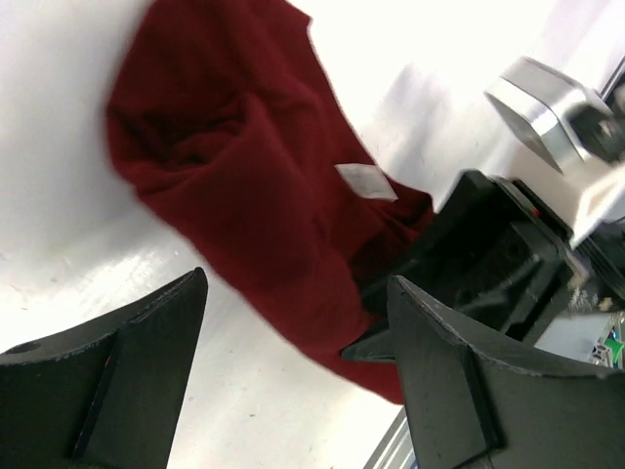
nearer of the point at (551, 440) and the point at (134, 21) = The point at (551, 440).
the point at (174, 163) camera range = 16.8 cm.
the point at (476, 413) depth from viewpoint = 6.9 cm.
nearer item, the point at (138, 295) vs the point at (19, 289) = The point at (19, 289).
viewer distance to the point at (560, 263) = 17.1 cm.
